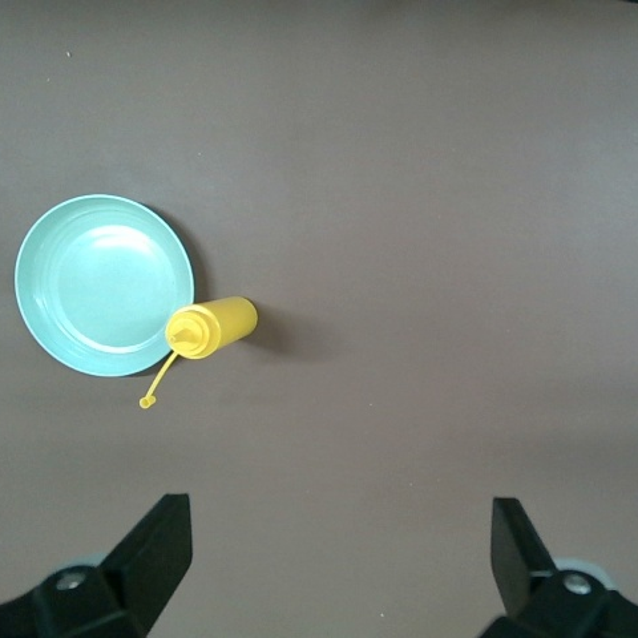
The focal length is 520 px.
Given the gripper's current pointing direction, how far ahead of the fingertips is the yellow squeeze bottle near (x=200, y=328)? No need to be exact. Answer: 0.27m
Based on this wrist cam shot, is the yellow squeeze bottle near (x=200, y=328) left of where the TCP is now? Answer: yes
